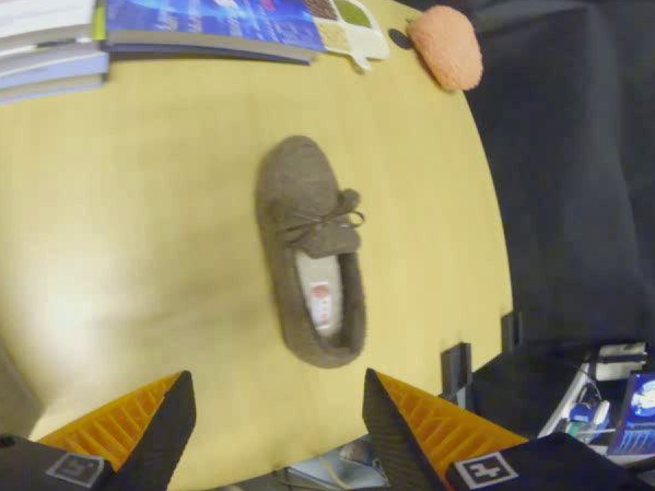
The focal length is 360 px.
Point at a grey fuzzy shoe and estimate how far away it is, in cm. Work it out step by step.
Pixel: (306, 212)
Opposite edges: (267, 261), (359, 242)
Size in the image = √((359 − 267)² + (261 − 242)²) = 94 px
Actual size ≈ 8.0 cm
Depth = focal length × actual size ÷ size in the image = 360 × 8.0 ÷ 94 = 30.6 cm
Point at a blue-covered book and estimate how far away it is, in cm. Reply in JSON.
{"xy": [179, 4], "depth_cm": 27.6}
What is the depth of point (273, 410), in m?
0.330
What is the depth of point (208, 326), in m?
0.313
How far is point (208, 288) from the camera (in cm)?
31.9
